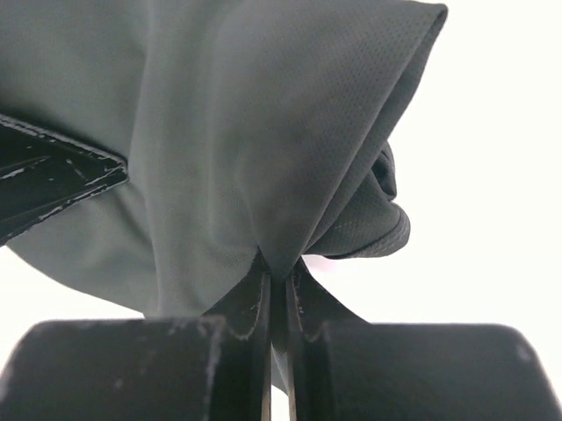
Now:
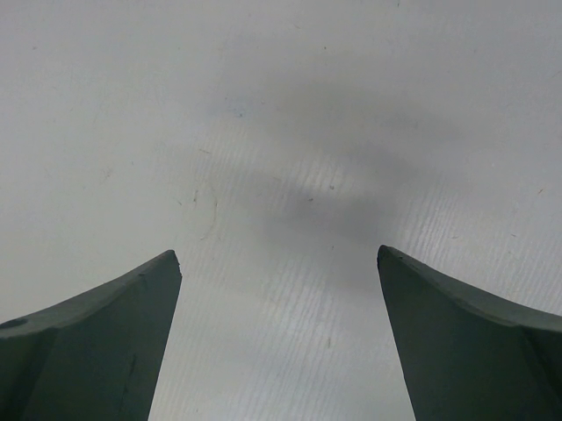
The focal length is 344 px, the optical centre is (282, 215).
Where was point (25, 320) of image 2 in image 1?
on the gripper
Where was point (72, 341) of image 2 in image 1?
on the gripper
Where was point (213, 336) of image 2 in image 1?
out of view
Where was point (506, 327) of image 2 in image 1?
on the gripper
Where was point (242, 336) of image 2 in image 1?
out of view
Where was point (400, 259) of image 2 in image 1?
on the gripper
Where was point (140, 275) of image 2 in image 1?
on the gripper
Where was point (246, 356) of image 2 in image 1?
out of view
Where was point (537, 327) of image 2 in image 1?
on the gripper
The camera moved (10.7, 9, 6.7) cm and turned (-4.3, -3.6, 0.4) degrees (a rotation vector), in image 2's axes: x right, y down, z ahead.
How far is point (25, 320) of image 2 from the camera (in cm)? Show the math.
Same point in image 1: it moves with the camera, so can't triangulate
Depth by eye ≈ 7.9 cm
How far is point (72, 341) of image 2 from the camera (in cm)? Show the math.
Same point in image 1: it moves with the camera, so can't triangulate
Depth by eye ≈ 7.3 cm
